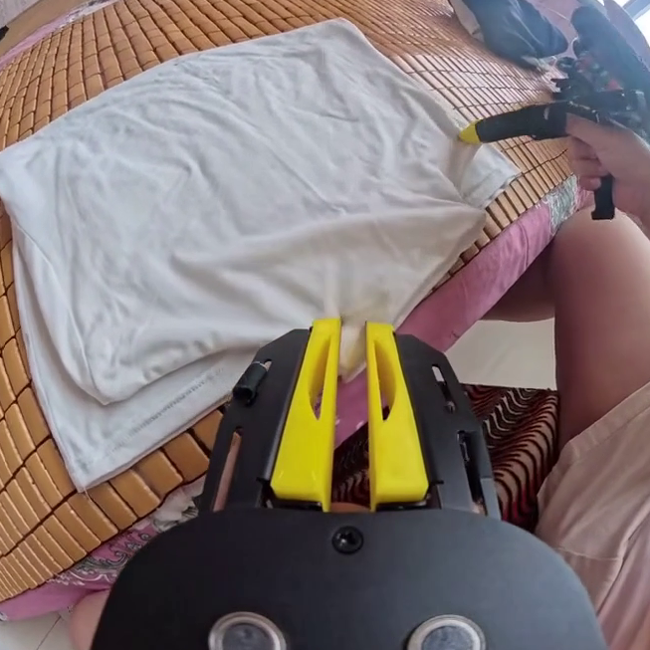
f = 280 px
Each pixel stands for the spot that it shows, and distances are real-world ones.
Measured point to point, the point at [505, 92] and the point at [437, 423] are 62.2 centimeters apart.
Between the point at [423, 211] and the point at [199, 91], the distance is 26.2 centimeters.
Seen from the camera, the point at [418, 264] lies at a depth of 21.8 centimeters.
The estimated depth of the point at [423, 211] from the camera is 23.0 centimeters.
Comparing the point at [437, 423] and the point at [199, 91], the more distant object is the point at [199, 91].
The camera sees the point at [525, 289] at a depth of 40.6 centimeters.
